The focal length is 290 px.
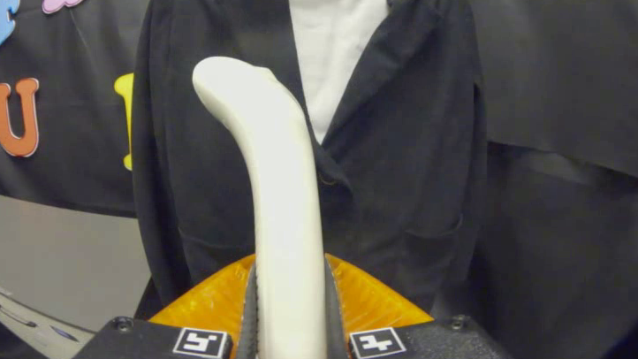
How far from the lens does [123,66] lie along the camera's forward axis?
57.9cm

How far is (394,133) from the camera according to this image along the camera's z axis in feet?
0.94

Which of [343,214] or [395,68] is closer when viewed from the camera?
[395,68]

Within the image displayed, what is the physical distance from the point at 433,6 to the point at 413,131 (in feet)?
0.57

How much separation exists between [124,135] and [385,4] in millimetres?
755

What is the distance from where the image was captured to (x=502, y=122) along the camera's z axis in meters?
0.51

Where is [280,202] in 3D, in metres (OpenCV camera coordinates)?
(-0.016, 0.011, 0.118)

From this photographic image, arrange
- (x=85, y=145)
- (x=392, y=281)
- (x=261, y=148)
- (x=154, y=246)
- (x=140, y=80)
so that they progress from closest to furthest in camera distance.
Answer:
(x=261, y=148) < (x=140, y=80) < (x=154, y=246) < (x=392, y=281) < (x=85, y=145)

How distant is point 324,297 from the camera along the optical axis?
111 mm

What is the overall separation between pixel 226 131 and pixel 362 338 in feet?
0.71

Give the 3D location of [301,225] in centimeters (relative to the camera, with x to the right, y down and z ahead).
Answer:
(-0.7, 2.2, 11.8)

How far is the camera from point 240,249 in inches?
10.81

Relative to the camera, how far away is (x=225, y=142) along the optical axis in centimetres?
24.1

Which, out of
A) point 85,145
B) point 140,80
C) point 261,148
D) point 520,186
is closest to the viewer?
point 261,148

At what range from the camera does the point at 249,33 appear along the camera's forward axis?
0.686 feet

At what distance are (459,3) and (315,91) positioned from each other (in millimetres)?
257

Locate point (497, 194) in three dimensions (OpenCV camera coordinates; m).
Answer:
(0.404, 0.054, 0.555)

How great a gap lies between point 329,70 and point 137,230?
431 mm

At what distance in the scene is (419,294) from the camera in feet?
1.13

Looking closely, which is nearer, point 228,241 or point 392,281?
point 228,241

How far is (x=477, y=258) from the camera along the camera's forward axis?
621mm

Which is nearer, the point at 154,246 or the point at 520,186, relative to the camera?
the point at 154,246

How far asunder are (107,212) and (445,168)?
0.94 m
